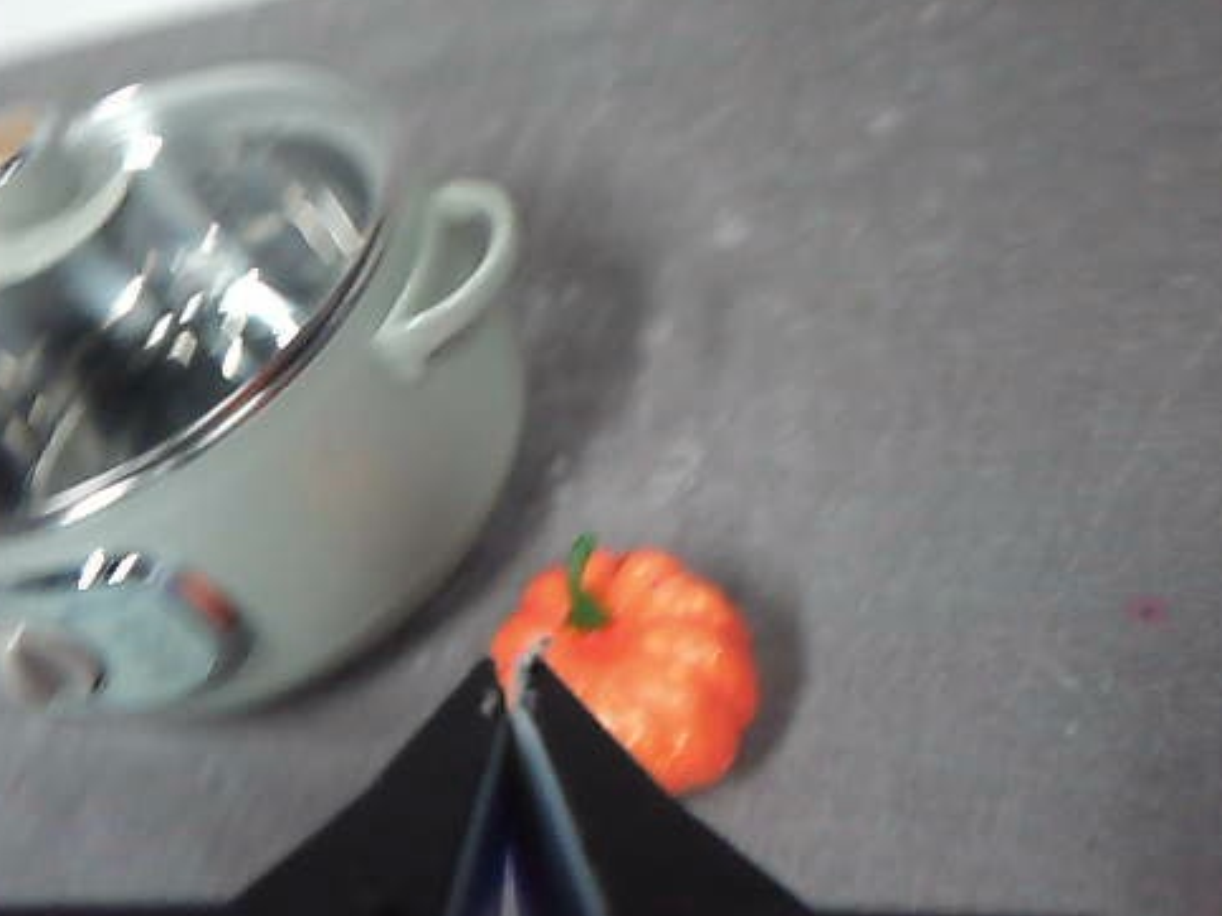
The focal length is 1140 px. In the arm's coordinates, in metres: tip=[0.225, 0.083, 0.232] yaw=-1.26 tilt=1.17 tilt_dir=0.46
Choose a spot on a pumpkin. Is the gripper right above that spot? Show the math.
Pumpkin: at (648, 661)
Going straight down, the gripper lands: below the picture
Gap right in the picture ~ -0.013 m
Gap up in the picture ~ 0.114 m
Picture right, in the arm's axes = (cos(yaw), sin(yaw)) = (cos(-1.26), sin(-1.26)) = (0.306, -0.952)
Picture up, in the arm's axes = (-sin(yaw), cos(yaw)) = (0.952, 0.306)
Move = gap right * picture right + gap up * picture up = -0.013 * (0.306, -0.952) + 0.114 * (0.952, 0.306) = (0.105, 0.047) m
Target = tip + move = (0.225, 0.083) + (0.105, 0.047) = (0.330, 0.130) m
Length of the move = sqrt(0.105**2 + 0.047**2) = 0.115 m
Lined up (within 0.02 m)? 0.115 >= 0.02, so no
